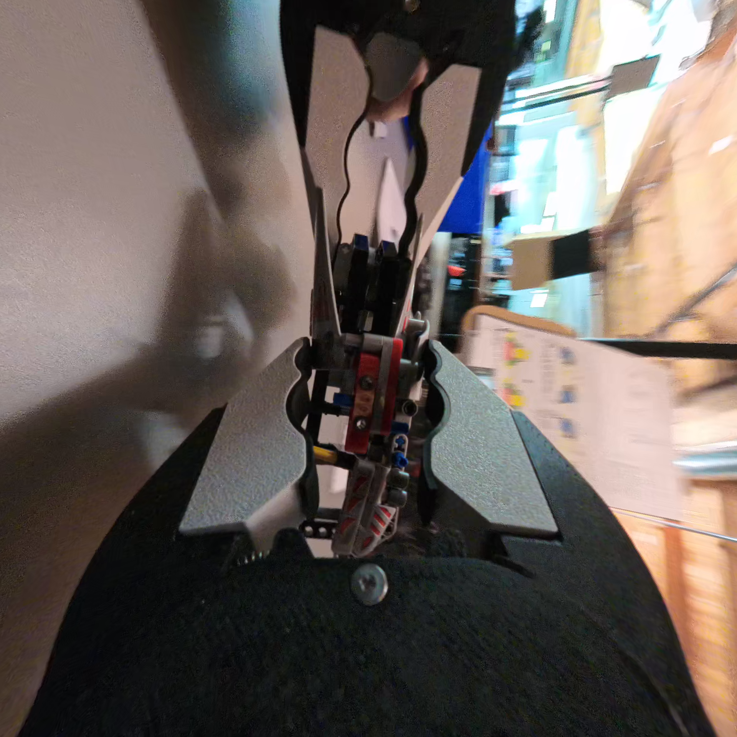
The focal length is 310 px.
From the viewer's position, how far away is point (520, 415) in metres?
0.090

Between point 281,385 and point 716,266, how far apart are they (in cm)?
575.1

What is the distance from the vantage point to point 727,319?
11.849 ft

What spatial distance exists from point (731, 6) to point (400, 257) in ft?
21.261

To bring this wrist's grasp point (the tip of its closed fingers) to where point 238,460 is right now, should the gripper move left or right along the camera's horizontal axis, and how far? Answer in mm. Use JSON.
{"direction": "left", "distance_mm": 32}

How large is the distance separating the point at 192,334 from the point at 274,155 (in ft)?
0.419

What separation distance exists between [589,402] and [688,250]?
5.587 m

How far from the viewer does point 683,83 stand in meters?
3.994

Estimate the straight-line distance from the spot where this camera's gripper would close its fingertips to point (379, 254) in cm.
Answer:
4.7

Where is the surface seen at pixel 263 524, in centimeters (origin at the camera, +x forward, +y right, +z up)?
(6.4, -2.2, -3.2)

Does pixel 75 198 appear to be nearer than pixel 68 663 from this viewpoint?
No

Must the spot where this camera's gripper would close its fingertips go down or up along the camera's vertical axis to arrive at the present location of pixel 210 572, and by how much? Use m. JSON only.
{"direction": "down", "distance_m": 0.050}

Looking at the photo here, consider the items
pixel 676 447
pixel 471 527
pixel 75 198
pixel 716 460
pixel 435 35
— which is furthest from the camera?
pixel 716 460

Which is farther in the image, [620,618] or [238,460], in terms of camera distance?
[238,460]

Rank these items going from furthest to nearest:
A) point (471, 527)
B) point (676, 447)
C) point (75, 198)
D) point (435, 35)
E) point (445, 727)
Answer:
point (676, 447) → point (435, 35) → point (75, 198) → point (471, 527) → point (445, 727)

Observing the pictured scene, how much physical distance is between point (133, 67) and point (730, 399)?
4205 mm

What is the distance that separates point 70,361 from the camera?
0.342 feet

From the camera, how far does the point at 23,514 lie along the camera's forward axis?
0.095 metres

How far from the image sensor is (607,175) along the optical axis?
192.39 inches

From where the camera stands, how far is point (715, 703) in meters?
3.333

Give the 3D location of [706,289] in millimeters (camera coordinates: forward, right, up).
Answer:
(3436, 3751, 881)

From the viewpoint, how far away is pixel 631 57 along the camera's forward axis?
3.801 metres

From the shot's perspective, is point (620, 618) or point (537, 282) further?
point (537, 282)

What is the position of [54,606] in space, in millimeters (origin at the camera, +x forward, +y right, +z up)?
(103, -105, -80)

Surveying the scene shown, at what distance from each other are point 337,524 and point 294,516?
6.8cm

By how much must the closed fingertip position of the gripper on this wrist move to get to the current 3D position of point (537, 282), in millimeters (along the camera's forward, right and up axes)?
(1777, 1053, 523)

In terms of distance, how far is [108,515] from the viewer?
117 millimetres
